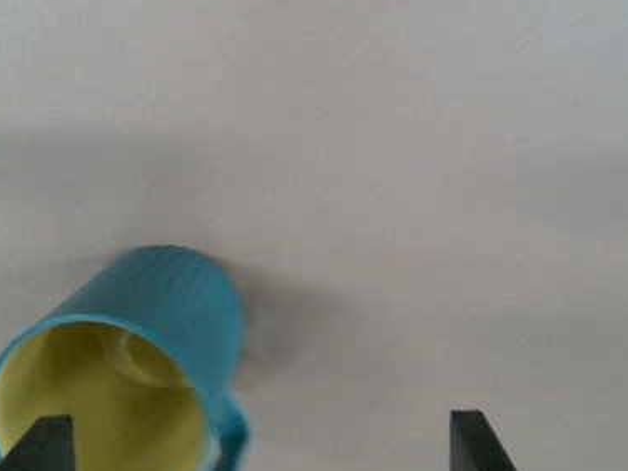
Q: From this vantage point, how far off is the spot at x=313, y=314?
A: About 31.0 cm.
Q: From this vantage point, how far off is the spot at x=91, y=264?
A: About 30.4 cm.
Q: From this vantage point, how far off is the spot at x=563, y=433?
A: About 32.3 cm.
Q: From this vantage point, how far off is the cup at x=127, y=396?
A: About 29.5 cm.
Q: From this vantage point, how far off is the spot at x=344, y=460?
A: About 33.2 cm.
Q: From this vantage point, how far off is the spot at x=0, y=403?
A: About 23.7 cm.
